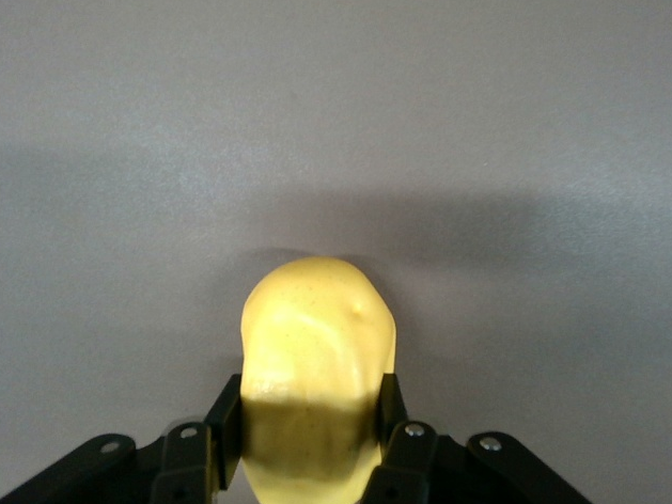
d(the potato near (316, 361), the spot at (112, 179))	115mm.
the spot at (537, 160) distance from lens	161mm.
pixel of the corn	Corn not visible.
